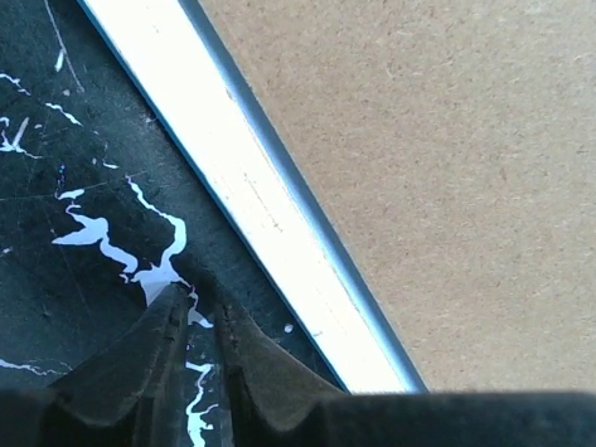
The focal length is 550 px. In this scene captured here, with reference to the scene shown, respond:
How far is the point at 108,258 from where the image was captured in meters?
0.132

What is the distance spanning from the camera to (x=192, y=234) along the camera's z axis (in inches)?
5.52

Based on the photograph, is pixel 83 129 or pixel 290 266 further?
pixel 290 266

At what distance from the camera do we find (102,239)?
130 millimetres

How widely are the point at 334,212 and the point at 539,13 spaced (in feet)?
0.233

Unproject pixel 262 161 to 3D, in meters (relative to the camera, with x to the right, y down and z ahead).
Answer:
(-0.009, -0.015, 0.138)

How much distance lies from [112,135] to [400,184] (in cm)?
8.0

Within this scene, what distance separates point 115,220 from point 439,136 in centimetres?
8.9

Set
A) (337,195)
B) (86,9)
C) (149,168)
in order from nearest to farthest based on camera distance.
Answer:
(86,9), (149,168), (337,195)

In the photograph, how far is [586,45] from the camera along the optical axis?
0.520ft

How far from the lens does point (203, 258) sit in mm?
145

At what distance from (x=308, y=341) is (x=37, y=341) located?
81 mm

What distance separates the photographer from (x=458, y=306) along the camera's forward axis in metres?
0.188

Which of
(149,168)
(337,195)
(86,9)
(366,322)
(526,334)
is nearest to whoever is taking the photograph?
(86,9)

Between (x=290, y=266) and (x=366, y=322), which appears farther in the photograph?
(x=366, y=322)

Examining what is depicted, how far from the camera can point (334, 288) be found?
164mm

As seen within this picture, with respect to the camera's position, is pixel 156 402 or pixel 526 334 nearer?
pixel 156 402

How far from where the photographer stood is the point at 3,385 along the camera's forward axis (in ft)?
0.437

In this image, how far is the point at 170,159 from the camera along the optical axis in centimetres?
12.9

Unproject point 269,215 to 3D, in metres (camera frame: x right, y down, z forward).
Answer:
(-0.008, -0.002, 0.144)

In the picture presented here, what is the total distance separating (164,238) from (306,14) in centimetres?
6.4

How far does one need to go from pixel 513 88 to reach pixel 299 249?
71 mm

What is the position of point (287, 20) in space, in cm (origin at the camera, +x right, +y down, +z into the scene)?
(-0.3, -4.6, 12.6)
